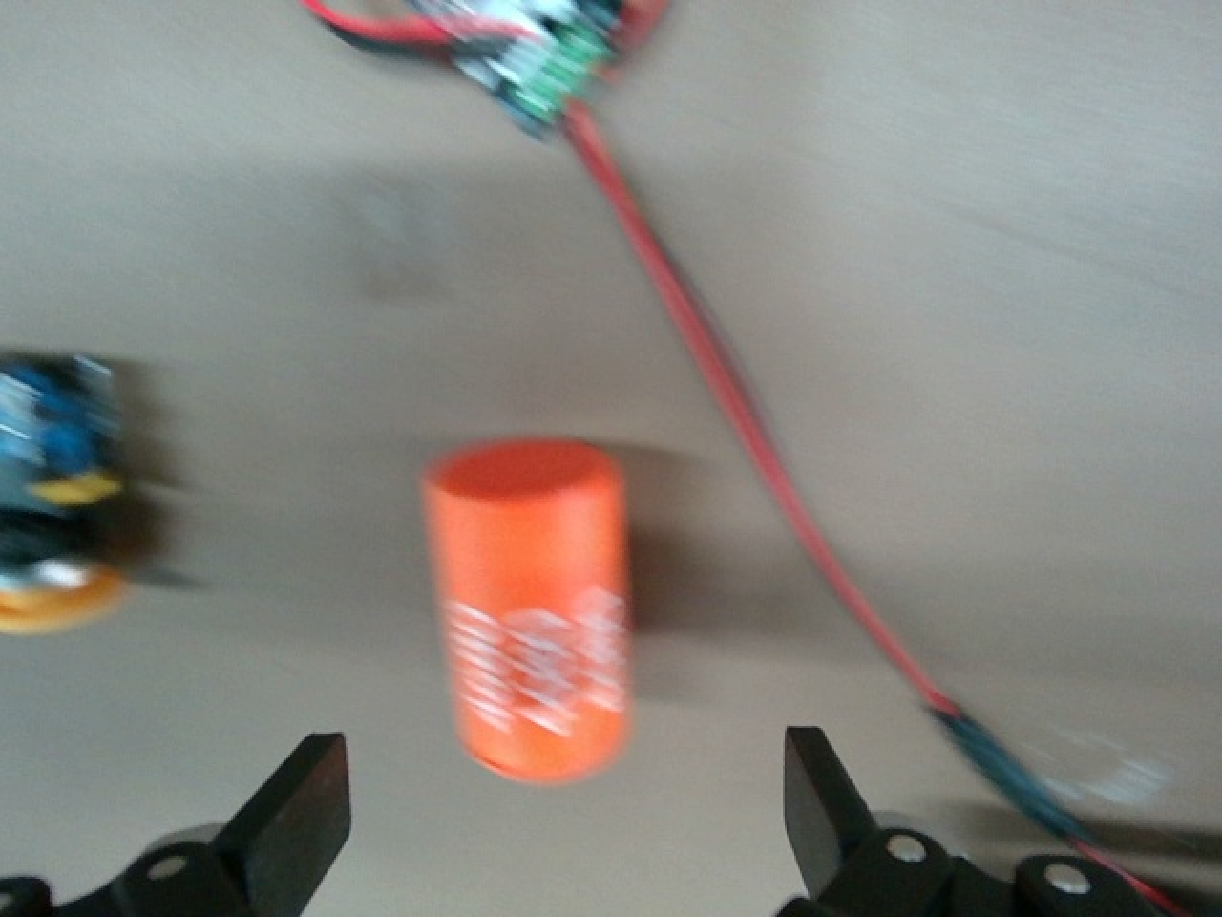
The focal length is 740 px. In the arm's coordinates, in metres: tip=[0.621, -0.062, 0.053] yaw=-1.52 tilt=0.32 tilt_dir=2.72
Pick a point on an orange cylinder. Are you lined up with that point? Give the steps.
Orange cylinder: at (527, 516)
Going straight down, the gripper lands at: (594, 666)
Error right in the image ≈ -0.013 m
Error up in the image ≈ 0.045 m
Image right, in the arm's axes = (cos(yaw), sin(yaw)) = (cos(-1.52), sin(-1.52)) = (0.051, -0.999)
Image up, in the arm's axes = (-sin(yaw), cos(yaw)) = (0.999, 0.051)
Move = error right × image right + error up × image up = -0.013 × (0.051, -0.999) + 0.045 × (0.999, 0.051) = (0.044, 0.015) m
Goal = tip + move = (0.621, -0.062) + (0.044, 0.015) = (0.665, -0.047) m
Length of the move = √(0.044² + 0.015²) = 0.046 m
Lined up (within 0.02 m)? 0.046 ≥ 0.02, so no
